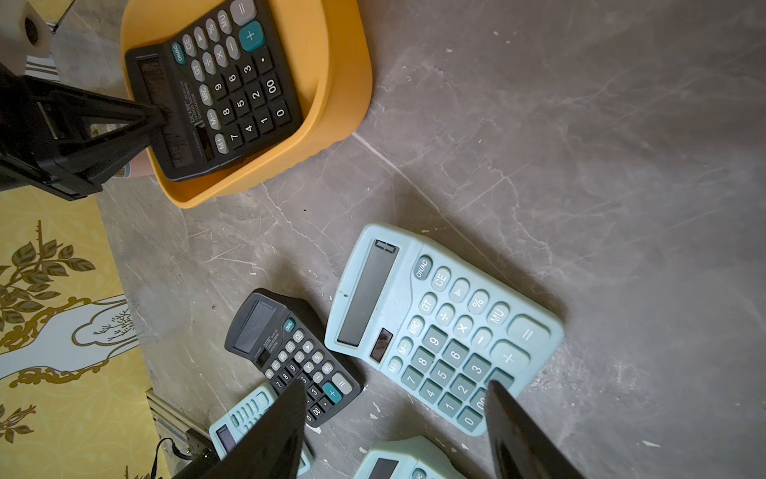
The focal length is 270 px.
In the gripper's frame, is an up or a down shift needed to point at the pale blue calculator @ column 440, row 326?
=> down
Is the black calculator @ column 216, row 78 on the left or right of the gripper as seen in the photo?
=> left
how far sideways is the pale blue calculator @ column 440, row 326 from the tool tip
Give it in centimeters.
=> right by 3.5 cm
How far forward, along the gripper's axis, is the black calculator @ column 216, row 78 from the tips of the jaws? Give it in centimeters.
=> approximately 22.2 cm
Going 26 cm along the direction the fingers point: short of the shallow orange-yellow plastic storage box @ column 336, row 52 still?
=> no
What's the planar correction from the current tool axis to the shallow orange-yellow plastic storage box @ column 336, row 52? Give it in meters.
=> left by 0.034 m, up by 0.110 m
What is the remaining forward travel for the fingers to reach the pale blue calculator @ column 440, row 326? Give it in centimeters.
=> approximately 8.8 cm
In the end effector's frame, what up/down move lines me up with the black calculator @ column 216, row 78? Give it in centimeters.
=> up by 10.2 cm
